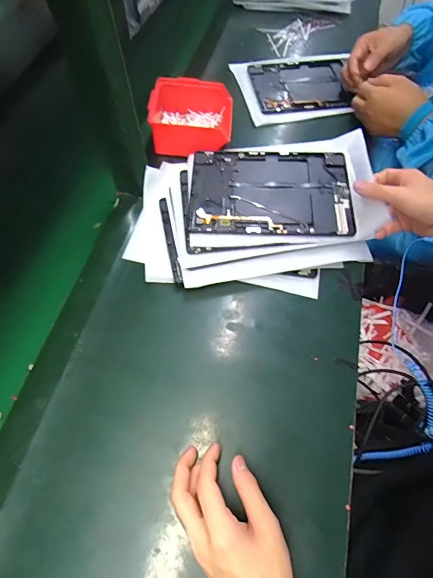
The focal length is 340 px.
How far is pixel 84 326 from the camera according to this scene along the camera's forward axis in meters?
0.447

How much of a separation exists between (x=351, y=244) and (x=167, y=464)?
1.226 feet

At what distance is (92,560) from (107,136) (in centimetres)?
48.4

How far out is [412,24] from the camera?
63.7 centimetres

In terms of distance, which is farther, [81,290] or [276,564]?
[81,290]

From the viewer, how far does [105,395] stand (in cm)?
40.7

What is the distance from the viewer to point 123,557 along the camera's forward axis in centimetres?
34.3

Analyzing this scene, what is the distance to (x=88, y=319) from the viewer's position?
451mm

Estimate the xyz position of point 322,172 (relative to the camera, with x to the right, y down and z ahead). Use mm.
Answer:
(165, -181, 535)

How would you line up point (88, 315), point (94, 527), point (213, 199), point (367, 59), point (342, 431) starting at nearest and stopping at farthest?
point (94, 527), point (342, 431), point (88, 315), point (213, 199), point (367, 59)

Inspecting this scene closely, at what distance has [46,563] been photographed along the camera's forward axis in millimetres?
333

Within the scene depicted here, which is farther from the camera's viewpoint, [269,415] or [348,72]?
[348,72]

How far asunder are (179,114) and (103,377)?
1.610ft

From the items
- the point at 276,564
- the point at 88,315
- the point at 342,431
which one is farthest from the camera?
the point at 88,315

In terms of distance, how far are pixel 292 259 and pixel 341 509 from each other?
30.0 cm

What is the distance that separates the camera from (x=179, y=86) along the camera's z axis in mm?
608

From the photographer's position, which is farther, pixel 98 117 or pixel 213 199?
pixel 213 199

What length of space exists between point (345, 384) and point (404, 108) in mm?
474

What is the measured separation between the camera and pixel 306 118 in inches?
26.29

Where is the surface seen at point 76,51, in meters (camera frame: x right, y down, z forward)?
(-0.147, -0.250, 0.362)

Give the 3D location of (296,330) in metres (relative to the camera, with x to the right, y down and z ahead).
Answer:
(0.106, 0.054, 0.457)

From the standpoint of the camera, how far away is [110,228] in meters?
0.534

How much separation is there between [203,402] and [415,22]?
0.768 meters
